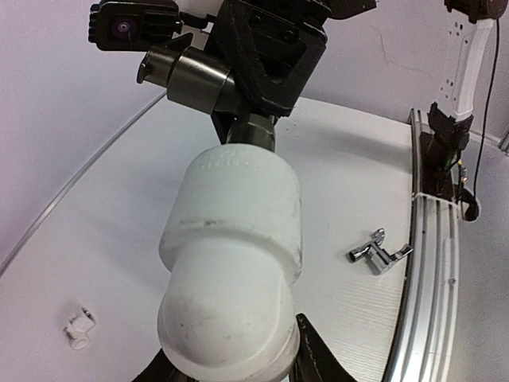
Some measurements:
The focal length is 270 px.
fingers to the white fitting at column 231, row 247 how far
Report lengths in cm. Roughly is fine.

about 5cm

